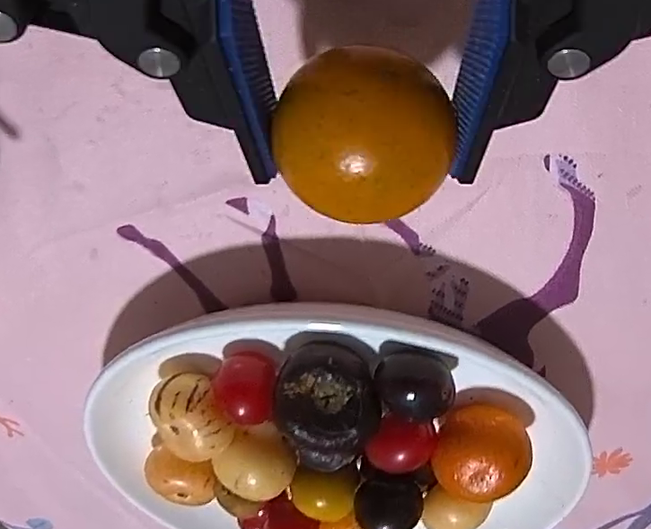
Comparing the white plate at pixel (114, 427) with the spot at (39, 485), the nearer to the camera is the white plate at pixel (114, 427).
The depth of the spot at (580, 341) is 22cm.
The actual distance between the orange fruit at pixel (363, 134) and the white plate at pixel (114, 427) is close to 23cm.
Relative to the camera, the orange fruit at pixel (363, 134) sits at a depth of 10cm.
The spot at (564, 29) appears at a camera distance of 7cm.
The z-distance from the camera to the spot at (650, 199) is 17cm.
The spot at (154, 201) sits 20cm from the camera.
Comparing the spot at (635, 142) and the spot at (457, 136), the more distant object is the spot at (635, 142).
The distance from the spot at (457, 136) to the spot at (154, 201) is 13cm.
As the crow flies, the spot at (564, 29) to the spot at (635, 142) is 11cm.
